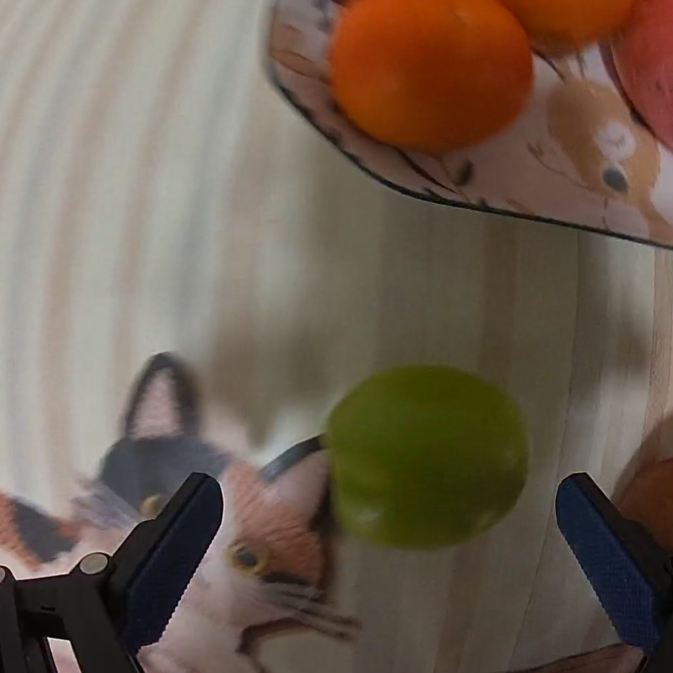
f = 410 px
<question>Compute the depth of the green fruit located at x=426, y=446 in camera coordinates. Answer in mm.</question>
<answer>Close to 101 mm.</answer>
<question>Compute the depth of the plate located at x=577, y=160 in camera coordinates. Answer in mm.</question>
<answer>Close to 142 mm.</answer>
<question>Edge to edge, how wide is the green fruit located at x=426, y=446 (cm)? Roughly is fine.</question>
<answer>Just about 5 cm.</answer>
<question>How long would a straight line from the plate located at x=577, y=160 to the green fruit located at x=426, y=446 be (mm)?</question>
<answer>Close to 128 mm.</answer>
